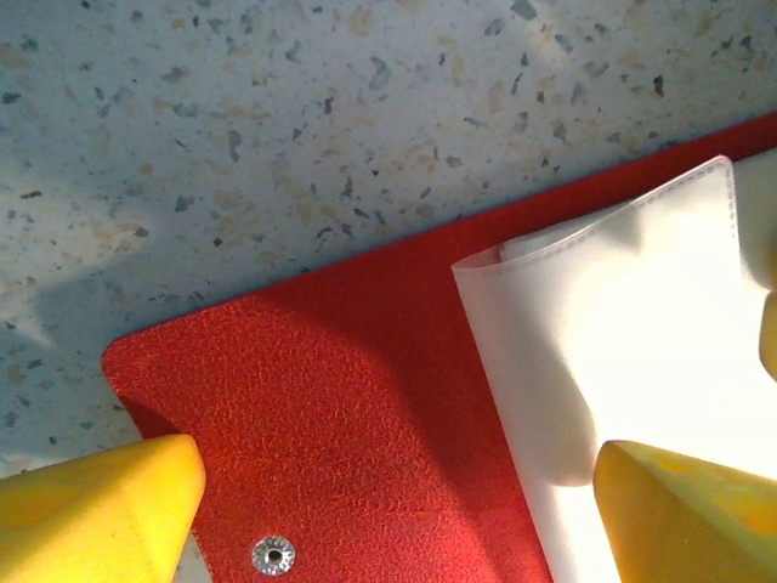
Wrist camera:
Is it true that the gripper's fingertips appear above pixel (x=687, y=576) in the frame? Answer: yes
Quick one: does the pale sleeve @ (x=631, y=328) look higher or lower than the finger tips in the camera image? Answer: higher
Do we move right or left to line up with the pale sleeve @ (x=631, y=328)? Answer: right
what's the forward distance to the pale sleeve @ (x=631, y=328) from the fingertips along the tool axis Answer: 0.3 in
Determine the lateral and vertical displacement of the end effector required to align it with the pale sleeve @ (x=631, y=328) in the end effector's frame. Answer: right 1.7 in, up 1.1 in
